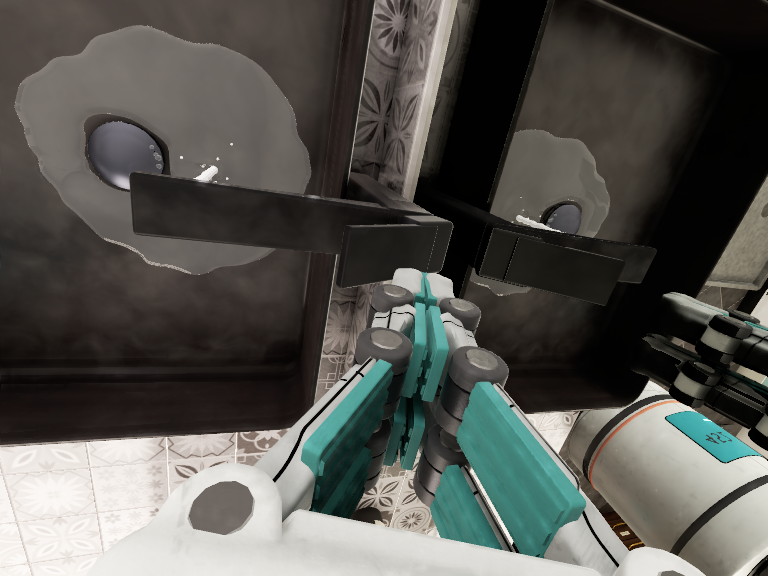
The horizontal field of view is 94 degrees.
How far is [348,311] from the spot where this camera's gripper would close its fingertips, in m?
0.40

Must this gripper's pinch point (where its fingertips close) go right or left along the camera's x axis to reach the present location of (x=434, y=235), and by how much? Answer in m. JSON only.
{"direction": "right", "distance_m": 0.023}

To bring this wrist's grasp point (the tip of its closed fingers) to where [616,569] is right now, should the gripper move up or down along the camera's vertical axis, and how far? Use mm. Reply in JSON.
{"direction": "down", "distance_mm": 23}

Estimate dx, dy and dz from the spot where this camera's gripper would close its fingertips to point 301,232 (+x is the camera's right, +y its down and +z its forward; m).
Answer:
(-0.068, -0.059, 0.097)

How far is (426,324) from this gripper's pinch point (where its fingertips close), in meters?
0.04

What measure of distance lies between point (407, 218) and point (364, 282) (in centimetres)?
5.6

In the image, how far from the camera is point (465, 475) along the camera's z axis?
9.4cm

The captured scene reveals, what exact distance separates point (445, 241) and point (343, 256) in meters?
0.09

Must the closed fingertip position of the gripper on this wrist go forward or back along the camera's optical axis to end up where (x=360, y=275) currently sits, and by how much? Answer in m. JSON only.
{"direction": "forward", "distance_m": 0.059}

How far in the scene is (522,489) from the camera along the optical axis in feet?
0.23

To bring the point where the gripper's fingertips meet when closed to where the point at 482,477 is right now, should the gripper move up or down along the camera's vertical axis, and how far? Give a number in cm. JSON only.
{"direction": "down", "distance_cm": 2.2}

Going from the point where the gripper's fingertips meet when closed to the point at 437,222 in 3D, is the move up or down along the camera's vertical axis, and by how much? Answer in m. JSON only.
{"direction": "up", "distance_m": 0.066}

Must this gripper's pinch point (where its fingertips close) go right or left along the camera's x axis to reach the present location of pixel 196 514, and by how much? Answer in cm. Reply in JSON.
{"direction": "left", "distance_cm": 3.5}

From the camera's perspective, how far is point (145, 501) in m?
0.58

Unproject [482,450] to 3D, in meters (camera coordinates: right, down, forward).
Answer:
(0.023, 0.037, 0.082)

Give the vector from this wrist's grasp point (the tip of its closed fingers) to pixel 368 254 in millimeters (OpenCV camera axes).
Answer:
(-21, -40, 57)

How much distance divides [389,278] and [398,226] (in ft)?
0.11

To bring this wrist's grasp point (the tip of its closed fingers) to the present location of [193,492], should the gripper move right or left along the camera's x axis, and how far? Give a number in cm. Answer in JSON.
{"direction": "left", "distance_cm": 3.7}

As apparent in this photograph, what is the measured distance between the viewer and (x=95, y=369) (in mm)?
440

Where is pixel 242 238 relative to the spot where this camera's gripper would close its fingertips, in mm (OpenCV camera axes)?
(-105, -53, 88)
